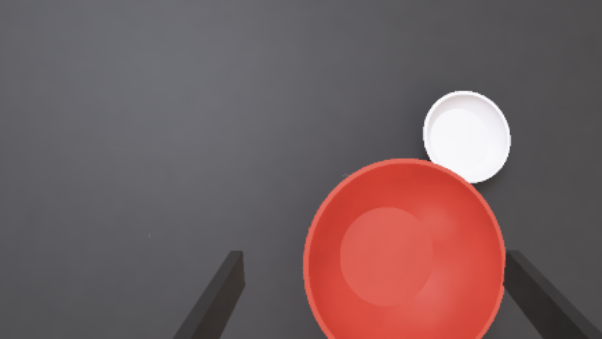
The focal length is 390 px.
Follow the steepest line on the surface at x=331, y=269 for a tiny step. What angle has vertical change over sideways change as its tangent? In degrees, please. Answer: Approximately 44°.
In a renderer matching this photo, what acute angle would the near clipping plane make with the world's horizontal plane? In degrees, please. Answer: Approximately 8°.
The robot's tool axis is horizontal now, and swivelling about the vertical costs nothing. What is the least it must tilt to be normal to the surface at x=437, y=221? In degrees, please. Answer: Approximately 46°.
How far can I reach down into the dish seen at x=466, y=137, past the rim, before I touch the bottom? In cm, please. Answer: Approximately 1.2 centimetres.
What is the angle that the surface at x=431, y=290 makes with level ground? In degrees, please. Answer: Approximately 40°.
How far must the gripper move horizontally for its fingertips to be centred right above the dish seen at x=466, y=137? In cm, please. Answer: Approximately 12.9 centimetres.
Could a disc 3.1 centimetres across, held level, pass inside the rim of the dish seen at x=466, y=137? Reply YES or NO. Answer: YES.
